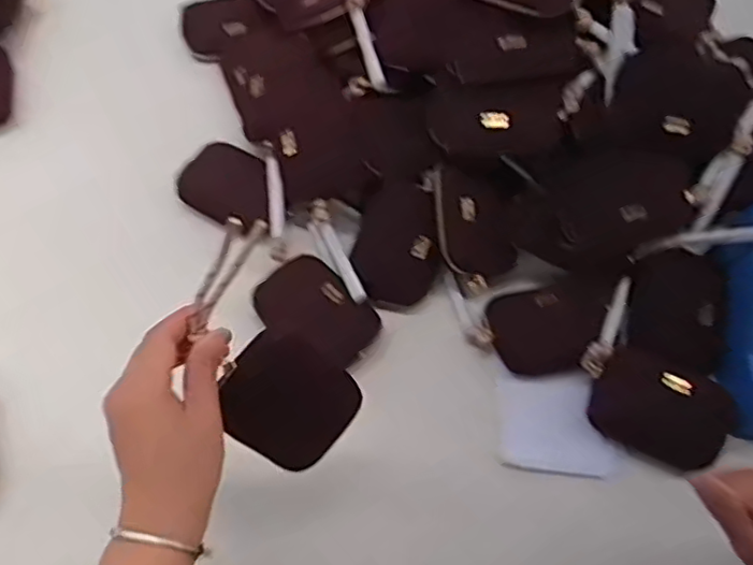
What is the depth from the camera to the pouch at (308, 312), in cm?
61.6
